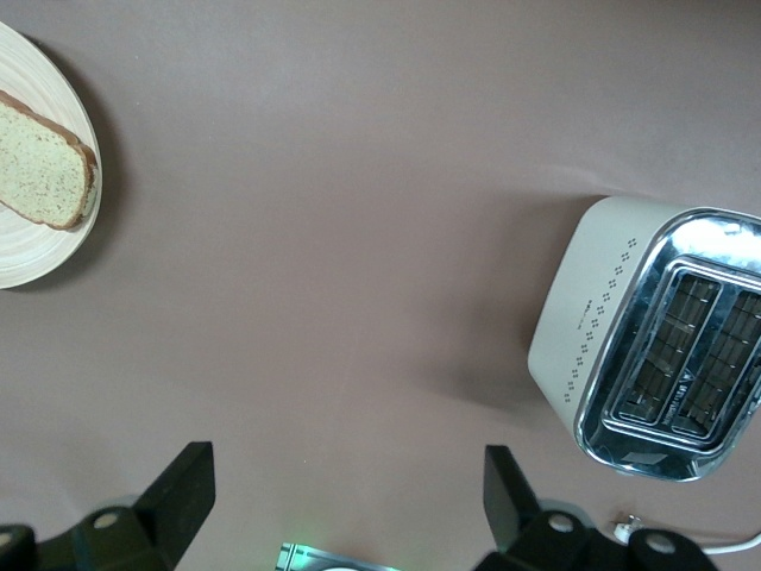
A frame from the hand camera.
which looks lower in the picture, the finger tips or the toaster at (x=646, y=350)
the finger tips
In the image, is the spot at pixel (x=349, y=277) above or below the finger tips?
above
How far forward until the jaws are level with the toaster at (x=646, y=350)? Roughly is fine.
23 cm
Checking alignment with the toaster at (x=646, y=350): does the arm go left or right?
right
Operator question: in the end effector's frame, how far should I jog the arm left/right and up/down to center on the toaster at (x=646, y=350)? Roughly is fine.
right 24 cm, down 2 cm
